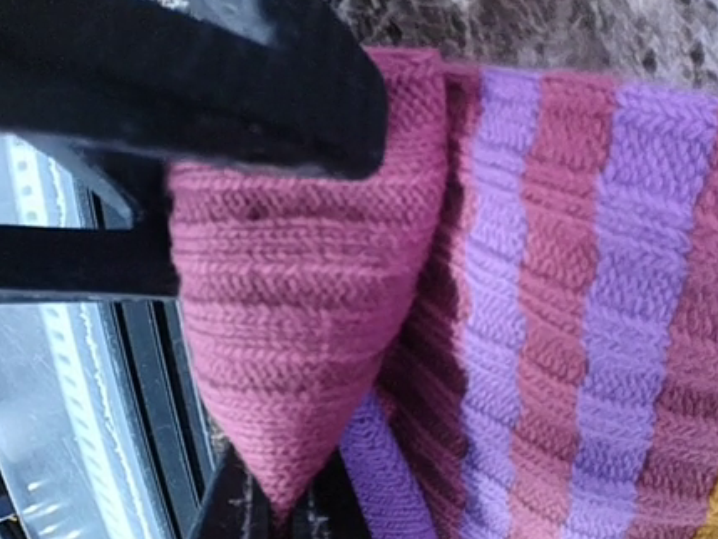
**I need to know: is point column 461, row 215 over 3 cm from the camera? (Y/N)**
Y

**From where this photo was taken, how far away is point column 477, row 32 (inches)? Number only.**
3.1

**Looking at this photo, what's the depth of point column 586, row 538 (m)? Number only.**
0.069

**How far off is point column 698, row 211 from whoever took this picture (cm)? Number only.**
5.0

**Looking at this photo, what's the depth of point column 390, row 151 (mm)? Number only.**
65

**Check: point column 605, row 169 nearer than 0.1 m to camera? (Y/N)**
Y

